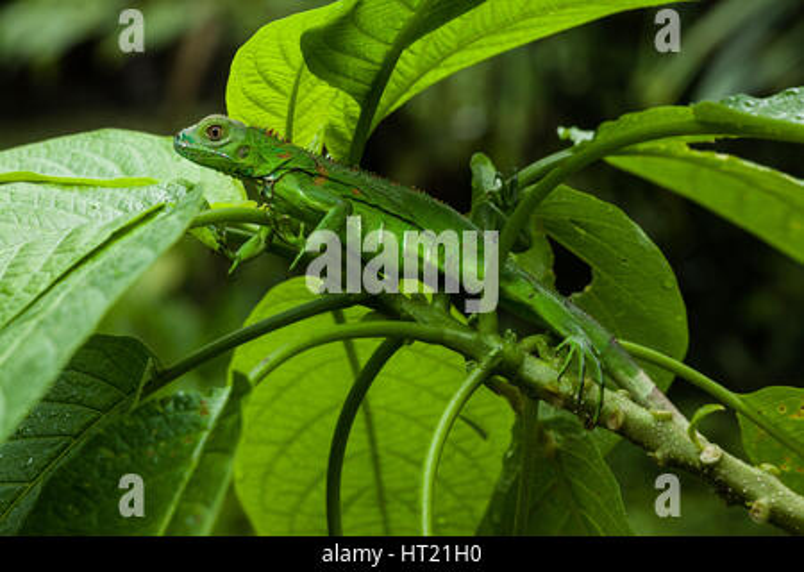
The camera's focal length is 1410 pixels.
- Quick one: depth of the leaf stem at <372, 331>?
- Roughly 14.9 inches.
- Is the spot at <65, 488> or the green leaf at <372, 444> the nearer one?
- The nearer one is the spot at <65, 488>.
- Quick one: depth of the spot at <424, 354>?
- The camera is 18.8 inches from the spot at <424, 354>.
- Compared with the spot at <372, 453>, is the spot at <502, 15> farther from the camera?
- nope
